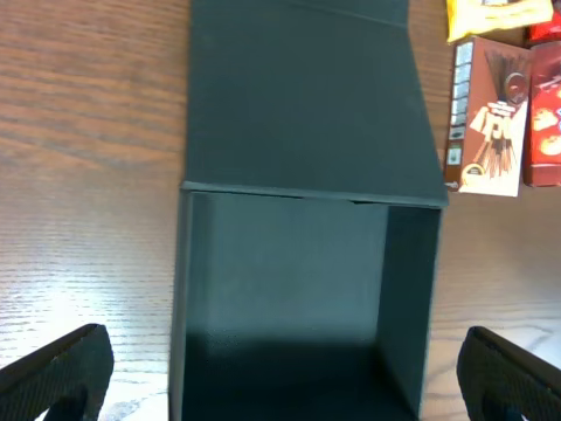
how far do my fingers have to go to hit the brown box near (491, 63), each way
Give it in centimetres. right: 20.2 cm, up: 4.0 cm and forward: 31.9 cm
how far do my fingers have to go to hit the yellow packet, each way
Give it in centimetres. right: 18.7 cm, up: 8.1 cm and forward: 33.4 cm
